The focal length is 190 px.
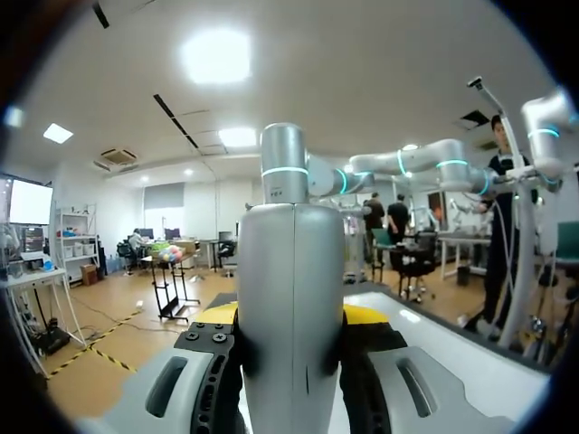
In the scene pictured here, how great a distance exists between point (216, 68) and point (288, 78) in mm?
804

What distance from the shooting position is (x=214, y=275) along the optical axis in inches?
156.93

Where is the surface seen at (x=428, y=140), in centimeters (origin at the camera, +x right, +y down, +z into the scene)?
(277.2, -172.0, 296.6)

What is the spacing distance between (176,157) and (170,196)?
1592 mm

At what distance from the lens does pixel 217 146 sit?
3296mm

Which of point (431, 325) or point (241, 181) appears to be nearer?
point (431, 325)

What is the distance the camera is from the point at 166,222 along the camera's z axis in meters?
4.461

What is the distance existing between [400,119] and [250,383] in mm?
3425

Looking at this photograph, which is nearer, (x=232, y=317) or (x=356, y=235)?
(x=232, y=317)

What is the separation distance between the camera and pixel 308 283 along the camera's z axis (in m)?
0.072

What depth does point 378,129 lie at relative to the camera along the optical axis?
9.383 feet

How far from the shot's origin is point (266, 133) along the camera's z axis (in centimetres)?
37.7

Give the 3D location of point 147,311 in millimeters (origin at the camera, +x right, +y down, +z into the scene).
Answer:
(-1902, 1144, 1759)

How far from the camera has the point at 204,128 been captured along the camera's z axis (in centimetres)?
254.6

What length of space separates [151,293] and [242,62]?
136.43 inches

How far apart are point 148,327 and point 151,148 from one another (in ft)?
10.089

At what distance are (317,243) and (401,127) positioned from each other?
3642 mm

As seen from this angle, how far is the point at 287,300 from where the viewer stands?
0.070 m

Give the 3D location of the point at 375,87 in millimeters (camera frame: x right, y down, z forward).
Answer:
(1002, -1674, 1748)

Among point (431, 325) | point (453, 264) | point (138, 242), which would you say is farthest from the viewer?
point (138, 242)

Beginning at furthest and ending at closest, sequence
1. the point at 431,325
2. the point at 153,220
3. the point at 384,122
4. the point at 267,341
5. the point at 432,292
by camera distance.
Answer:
1. the point at 153,220
2. the point at 384,122
3. the point at 432,292
4. the point at 431,325
5. the point at 267,341

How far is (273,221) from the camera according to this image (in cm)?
7.4

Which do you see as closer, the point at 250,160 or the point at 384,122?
the point at 384,122
